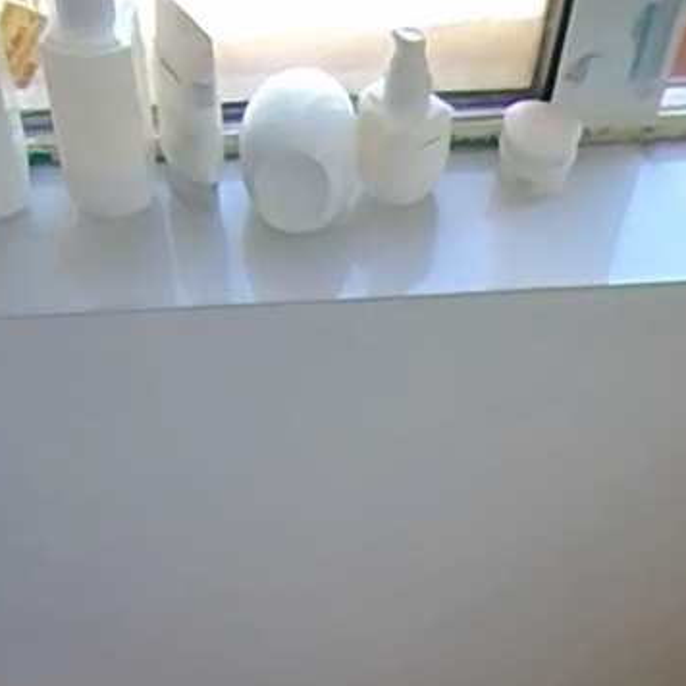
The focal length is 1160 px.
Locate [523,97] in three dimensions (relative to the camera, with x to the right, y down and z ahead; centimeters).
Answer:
(9.6, -13.2, 61.4)

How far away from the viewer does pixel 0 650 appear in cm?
92.3

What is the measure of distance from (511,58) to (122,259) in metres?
0.253

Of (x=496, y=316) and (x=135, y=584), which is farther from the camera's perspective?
(x=135, y=584)

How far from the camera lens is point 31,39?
539 millimetres

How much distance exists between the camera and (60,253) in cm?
58.1

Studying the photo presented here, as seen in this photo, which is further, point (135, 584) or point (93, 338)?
point (135, 584)

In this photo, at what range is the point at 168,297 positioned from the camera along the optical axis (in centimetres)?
56.5

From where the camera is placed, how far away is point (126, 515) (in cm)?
81.3

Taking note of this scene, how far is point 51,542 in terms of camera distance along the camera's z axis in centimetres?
83.6

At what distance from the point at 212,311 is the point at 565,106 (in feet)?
0.707

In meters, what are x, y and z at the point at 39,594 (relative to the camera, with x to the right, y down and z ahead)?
(-0.227, 0.186, 0.880)

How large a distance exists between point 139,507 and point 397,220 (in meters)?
0.310

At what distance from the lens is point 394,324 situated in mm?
585

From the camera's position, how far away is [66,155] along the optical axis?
0.610 metres

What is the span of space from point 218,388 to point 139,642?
35.9cm

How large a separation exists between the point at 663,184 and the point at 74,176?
331mm

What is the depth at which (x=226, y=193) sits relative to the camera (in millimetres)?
600

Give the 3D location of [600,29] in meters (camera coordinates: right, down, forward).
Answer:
(0.128, -0.157, 0.571)

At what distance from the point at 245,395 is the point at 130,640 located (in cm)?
35.8

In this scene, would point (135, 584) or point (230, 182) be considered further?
point (135, 584)
